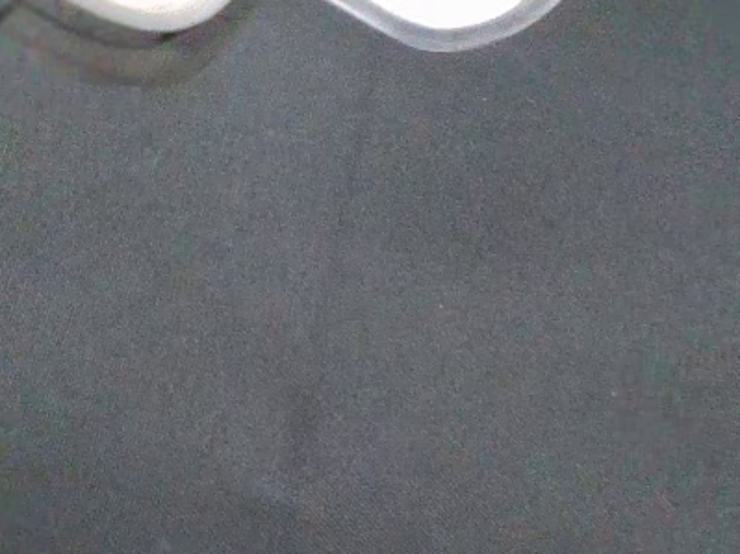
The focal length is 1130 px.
Query: If you stretched a string from the spot at x=115, y=204 straight to the spot at x=227, y=176, how long would it be? In cm, please. Tell me briefly.
Result: It's about 2.6 cm.
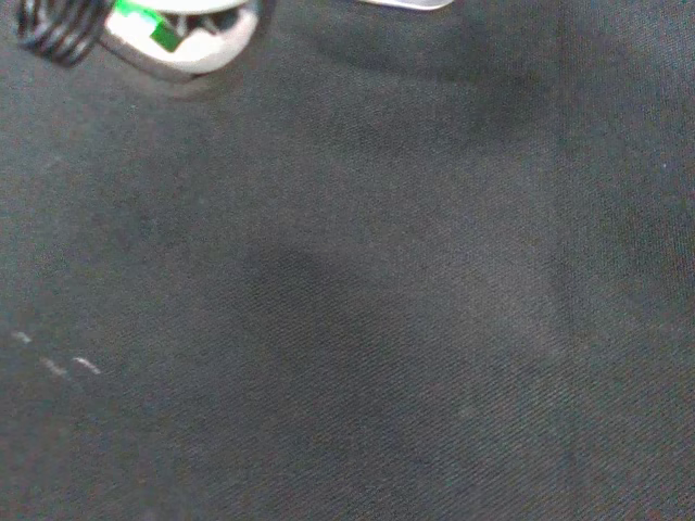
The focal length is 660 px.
Query: If you stretched a string from the spot at x=557, y=313 straight to the spot at x=71, y=182, how long would it be? In cm, please. Tell me briefly.
Result: It's about 11.7 cm.
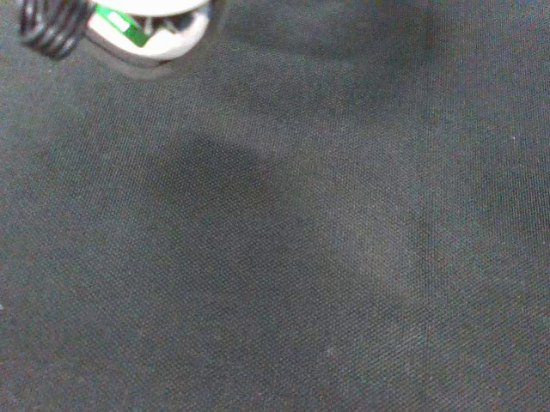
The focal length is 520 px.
Query: If you stretched a string from the spot at x=62, y=243 straight to the spot at x=174, y=375, how long would it be? In cm, please. Tell me briefly.
Result: It's about 4.3 cm.
